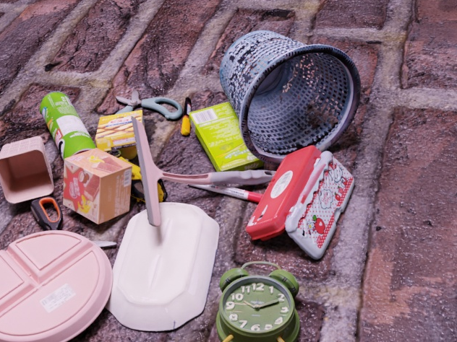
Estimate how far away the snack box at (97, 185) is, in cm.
115.2
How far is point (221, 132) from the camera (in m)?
1.219
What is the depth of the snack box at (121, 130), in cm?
126.9
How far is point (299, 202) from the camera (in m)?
1.036
